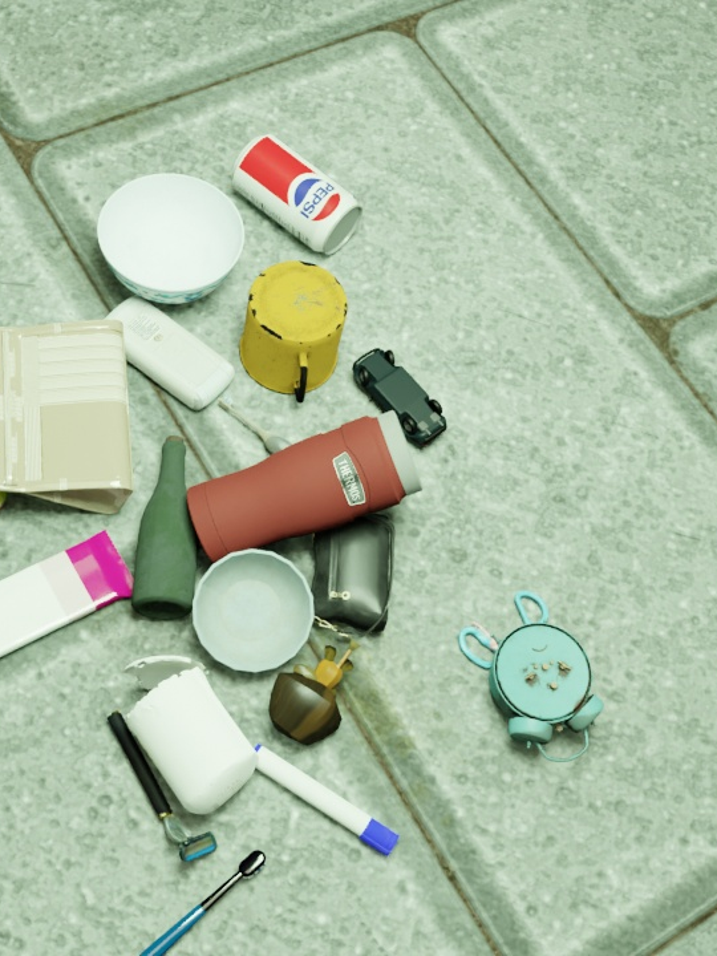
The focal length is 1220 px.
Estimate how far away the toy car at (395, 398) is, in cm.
121.1
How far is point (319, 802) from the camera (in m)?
1.021
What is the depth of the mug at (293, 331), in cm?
119.2
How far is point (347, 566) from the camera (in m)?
1.085
